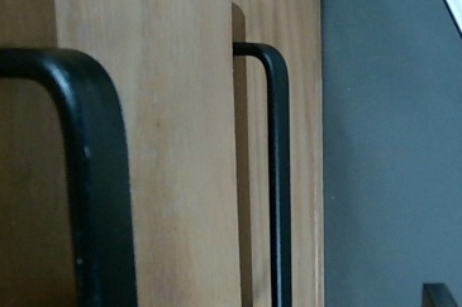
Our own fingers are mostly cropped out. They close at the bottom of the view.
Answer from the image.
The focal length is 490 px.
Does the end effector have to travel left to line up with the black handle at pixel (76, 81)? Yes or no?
yes
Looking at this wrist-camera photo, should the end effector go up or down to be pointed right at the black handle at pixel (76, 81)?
up
